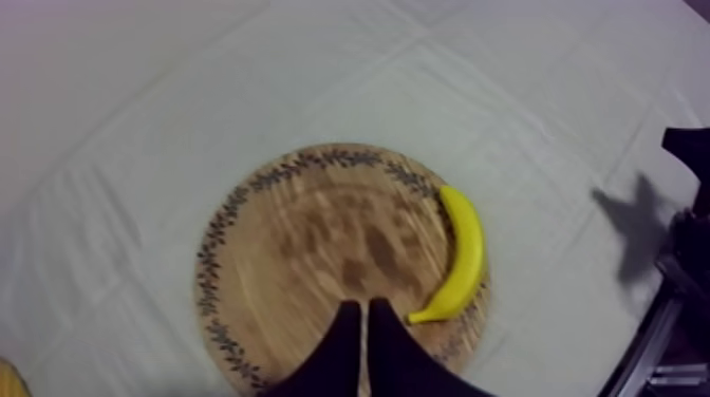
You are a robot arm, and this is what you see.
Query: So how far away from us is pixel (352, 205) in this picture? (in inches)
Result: ~18.5 inches
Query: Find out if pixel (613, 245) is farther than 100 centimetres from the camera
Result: no
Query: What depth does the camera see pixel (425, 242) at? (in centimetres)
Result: ~45.2 centimetres
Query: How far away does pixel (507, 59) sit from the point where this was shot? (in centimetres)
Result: ~55.1 centimetres
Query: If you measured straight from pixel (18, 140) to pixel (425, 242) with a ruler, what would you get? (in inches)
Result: ~25.7 inches
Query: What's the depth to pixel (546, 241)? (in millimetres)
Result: ~450 millimetres
